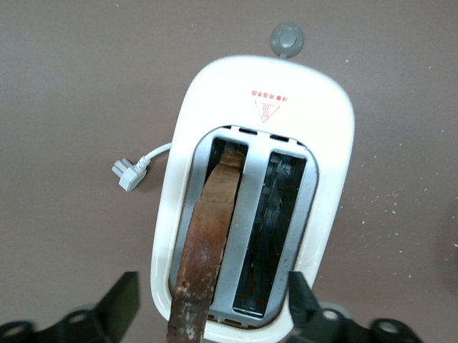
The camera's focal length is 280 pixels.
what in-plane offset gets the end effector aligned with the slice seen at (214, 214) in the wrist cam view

Shift 0.2 centimetres right and 4.4 centimetres up.

